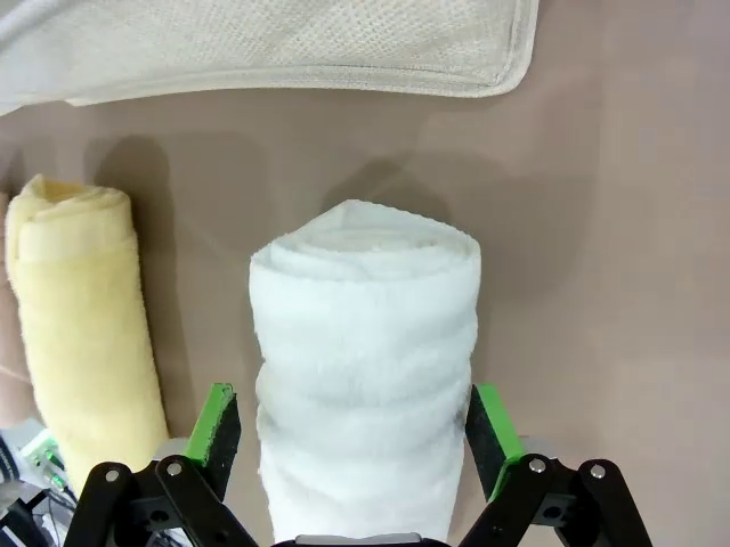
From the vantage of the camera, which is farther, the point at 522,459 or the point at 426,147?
the point at 426,147

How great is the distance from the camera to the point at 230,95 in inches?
6.98

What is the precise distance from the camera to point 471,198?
6.44 inches

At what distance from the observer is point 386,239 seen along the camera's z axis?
131 mm

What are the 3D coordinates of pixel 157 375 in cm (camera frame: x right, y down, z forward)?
(-14.0, 6.3, 24.7)

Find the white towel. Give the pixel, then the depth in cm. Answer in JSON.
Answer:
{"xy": [365, 354], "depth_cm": 11.8}

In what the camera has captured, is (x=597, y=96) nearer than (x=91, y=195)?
Yes

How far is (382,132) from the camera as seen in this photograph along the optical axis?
165 mm

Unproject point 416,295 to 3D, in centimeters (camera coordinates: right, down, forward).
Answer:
(1.4, 0.4, 11.6)

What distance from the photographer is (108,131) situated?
0.20 metres

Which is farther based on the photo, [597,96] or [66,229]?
[66,229]

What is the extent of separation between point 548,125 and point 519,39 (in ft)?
0.12

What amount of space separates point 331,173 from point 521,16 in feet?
0.34

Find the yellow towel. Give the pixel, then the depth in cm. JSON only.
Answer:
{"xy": [84, 319], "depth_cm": 17.2}

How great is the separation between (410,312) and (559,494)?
0.220ft

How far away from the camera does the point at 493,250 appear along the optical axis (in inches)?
6.58

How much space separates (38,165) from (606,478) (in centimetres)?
37.1

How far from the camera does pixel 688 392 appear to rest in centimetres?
15.8

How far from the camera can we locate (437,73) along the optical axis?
137mm
